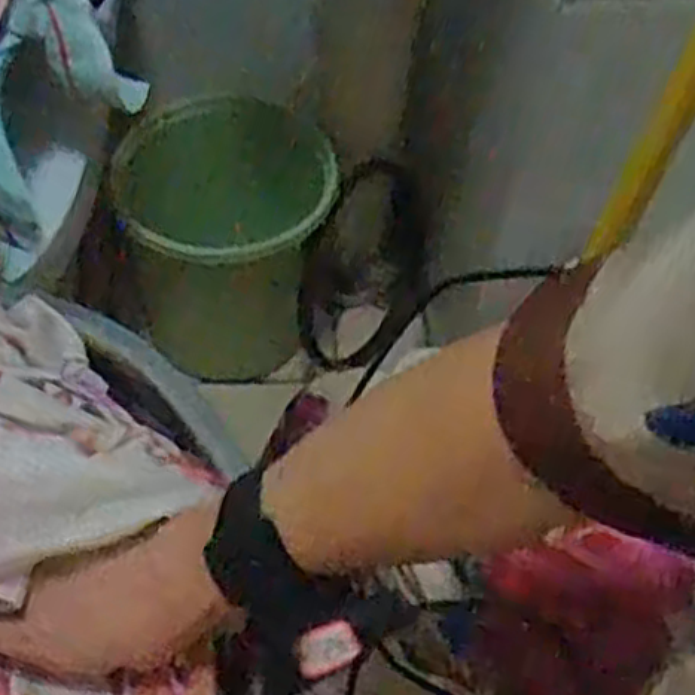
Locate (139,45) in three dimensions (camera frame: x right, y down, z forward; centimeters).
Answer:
(-24.4, -34.9, 114.5)

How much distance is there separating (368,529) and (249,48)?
0.817 m

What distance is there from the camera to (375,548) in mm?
399

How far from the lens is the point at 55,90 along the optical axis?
0.871m

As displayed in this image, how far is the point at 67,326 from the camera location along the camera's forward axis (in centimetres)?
59.0

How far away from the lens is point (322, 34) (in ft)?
3.423

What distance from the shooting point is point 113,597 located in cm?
44.8

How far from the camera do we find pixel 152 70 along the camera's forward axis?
116.1cm

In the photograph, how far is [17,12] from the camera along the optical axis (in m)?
0.820

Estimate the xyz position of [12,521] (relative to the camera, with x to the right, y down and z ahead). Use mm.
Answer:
(-156, 81, 440)

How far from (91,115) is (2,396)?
47.4 centimetres

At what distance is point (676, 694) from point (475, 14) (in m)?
0.748

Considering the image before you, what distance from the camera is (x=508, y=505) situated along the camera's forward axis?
1.264 ft

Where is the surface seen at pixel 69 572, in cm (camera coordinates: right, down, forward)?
(-13.2, 10.7, 45.1)

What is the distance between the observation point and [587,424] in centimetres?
33.1
